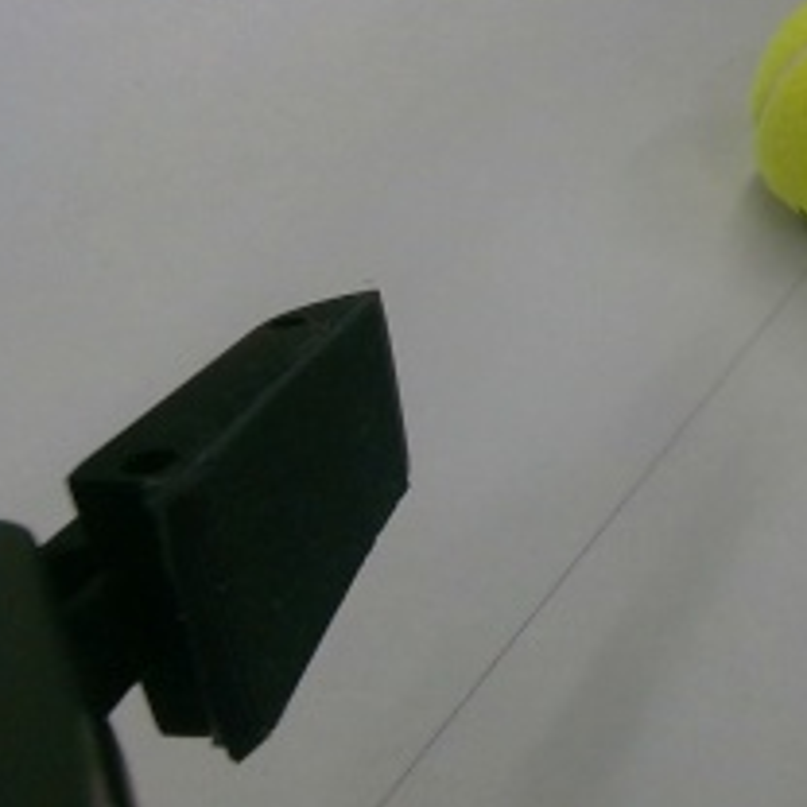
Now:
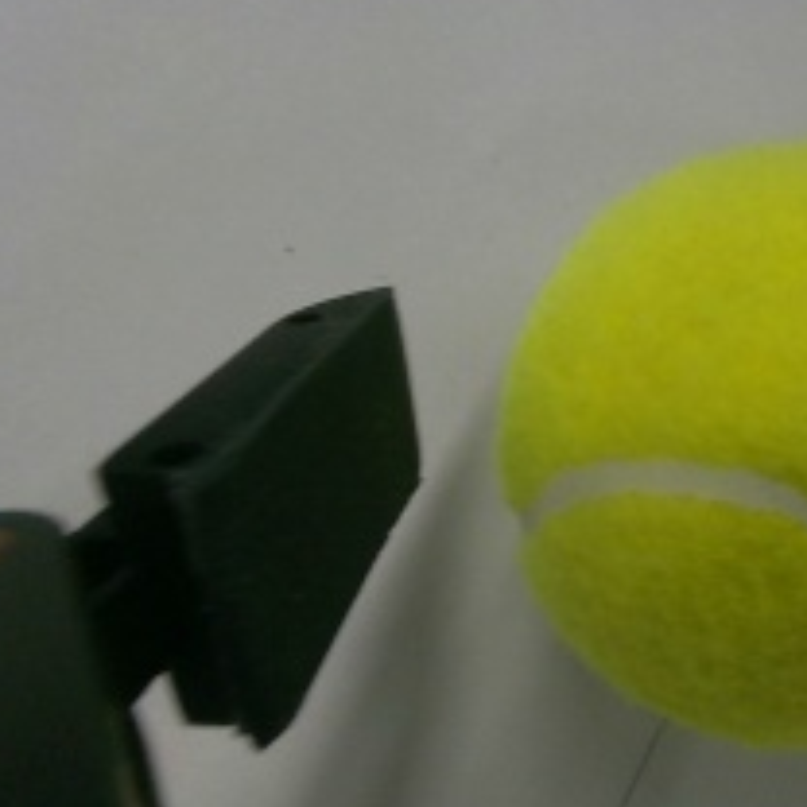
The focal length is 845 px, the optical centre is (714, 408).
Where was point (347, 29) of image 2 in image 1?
[667, 15]
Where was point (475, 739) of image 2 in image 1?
[712, 268]
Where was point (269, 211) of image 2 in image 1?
[630, 73]
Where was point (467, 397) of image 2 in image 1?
[715, 149]
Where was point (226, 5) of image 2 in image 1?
[615, 2]
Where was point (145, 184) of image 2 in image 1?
[578, 57]
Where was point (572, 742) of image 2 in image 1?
[758, 279]
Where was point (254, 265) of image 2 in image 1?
[622, 90]
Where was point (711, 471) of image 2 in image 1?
out of view
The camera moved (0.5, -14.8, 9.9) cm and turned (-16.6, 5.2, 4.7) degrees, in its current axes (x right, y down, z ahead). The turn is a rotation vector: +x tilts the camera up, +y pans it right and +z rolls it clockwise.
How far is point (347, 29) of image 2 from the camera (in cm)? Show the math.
Same point in image 1: (667, 15)
Lens distortion: small
Without the rotation = (667, 15) rotated by (16.6, -5.2, -4.7) degrees = (520, -338)
Shift in y = -338 - 29 = -367 px
Pixels from centre = -338 - 408 = -746 px
Depth = (focal length × move down - pixels from centre × move ahead) / shift = (845 × (-14.8) - (-746) × 9.9) / (-367) = (-12506 - (-7385.4)) / (-367) = -5120.6 / (-367) = 14.0 cm
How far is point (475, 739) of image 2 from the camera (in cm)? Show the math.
Same point in image 1: (712, 268)
Lens distortion: small
Without the rotation = (712, 268) rotated by (16.6, -5.2, -4.7) degrees = (607, -2)
Shift in y = -2 - 739 = -741 px
Pixels from centre = -2 - 408 = -410 px
Depth = (focal length × move down - pixels from centre × move ahead) / shift = (845 × (-14.8) - (-410) × 9.9) / (-741) = (-12506 - (-4059)) / (-741) = -8447 / (-741) = 11.4 cm
